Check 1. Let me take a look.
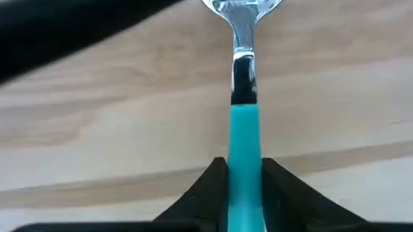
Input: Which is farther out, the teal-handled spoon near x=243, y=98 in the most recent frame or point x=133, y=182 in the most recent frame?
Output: Looking at the teal-handled spoon near x=243, y=98 in the most recent frame and point x=133, y=182 in the most recent frame, the one further back is point x=133, y=182 in the most recent frame.
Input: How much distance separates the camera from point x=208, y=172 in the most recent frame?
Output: Point x=208, y=172 in the most recent frame sits 9.1 cm from the camera.
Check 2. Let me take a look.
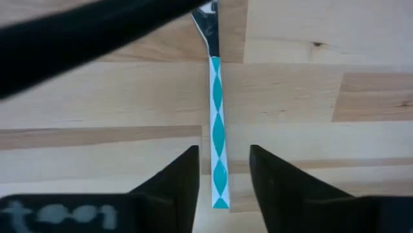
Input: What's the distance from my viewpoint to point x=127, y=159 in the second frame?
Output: The photo places point x=127, y=159 in the second frame at a depth of 16.1 cm.
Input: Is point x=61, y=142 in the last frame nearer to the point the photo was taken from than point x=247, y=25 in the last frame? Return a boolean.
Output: false
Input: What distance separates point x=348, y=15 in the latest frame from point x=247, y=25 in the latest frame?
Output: From point x=348, y=15 in the latest frame to point x=247, y=25 in the latest frame it is 6.6 cm.
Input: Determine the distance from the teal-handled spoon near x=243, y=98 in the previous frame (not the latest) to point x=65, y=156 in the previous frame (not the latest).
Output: The straight-line distance between the teal-handled spoon near x=243, y=98 in the previous frame (not the latest) and point x=65, y=156 in the previous frame (not the latest) is 11.3 cm.
